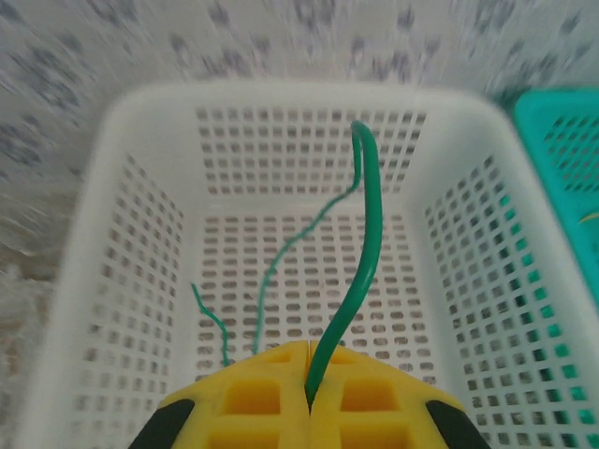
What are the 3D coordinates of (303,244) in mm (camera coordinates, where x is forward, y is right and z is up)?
(301, 0, -16)

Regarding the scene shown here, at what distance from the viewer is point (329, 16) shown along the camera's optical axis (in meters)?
0.223

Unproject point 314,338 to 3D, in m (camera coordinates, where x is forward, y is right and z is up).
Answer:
(0.266, 0.007, -0.082)

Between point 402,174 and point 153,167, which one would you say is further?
point 402,174

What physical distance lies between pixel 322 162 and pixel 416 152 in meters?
0.074

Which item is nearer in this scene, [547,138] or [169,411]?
[169,411]

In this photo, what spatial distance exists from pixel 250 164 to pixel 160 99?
0.259 feet

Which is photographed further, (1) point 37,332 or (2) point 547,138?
(2) point 547,138

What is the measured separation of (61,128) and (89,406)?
21.4 centimetres

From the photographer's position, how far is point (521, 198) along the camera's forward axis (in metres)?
0.224

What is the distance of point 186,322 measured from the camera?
0.260 m

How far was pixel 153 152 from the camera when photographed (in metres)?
0.243

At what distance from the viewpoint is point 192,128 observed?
25.4 centimetres

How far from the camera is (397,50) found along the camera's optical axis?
24.9cm

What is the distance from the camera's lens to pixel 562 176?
32.6 centimetres

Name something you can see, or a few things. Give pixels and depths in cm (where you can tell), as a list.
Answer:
- white basket (281, 97): 24.6 cm
- green cable (371, 234)
- wallpaper (94, 56): 23.1 cm

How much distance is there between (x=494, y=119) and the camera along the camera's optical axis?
250 millimetres

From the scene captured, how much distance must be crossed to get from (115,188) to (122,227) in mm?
22
